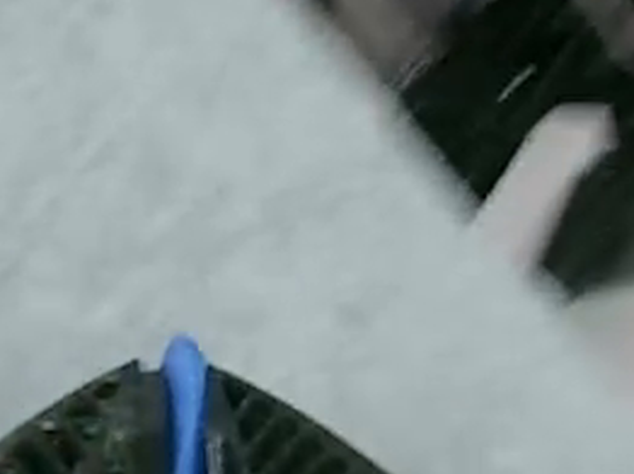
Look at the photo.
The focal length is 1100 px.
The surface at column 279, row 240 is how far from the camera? Looks like 339 mm.
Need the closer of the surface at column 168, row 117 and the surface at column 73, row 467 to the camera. The closer one is the surface at column 73, row 467.
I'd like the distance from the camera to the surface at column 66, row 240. The depth is 305 mm.
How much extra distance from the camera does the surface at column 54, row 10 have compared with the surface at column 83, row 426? The surface at column 54, row 10 sits 198 mm further back.
